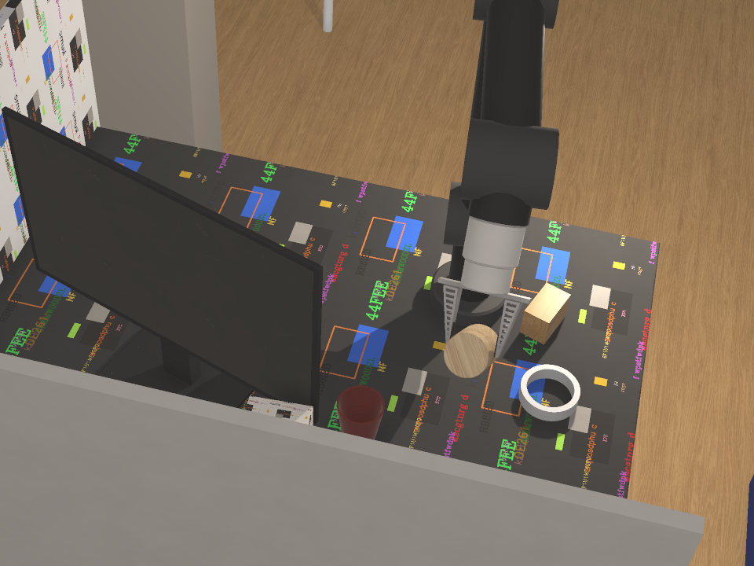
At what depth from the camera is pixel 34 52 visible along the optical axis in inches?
80.55

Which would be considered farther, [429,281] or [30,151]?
[429,281]

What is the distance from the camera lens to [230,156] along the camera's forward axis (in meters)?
2.351

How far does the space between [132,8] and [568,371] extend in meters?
1.355

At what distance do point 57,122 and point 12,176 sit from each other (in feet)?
0.582

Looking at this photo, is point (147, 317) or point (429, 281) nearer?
point (147, 317)

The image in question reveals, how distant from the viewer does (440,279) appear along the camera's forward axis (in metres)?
1.599

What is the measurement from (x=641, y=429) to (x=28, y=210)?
1.499 m

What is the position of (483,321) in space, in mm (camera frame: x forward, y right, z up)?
(2088, 177, -63)

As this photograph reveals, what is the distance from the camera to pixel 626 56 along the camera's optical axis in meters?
3.707

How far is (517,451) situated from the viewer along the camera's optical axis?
6.344ft

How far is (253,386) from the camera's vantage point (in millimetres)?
1849

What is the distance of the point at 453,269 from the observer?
6.768 ft

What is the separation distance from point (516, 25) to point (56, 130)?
0.954m

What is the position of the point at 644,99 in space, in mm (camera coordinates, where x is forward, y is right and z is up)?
(3575, 762, 523)

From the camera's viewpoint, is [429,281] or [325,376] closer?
[325,376]

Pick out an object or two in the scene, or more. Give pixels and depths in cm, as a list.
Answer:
- block [545, 313]: 205.5 cm
- cylinder [470, 350]: 157.0 cm

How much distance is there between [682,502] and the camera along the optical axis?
2.668 metres
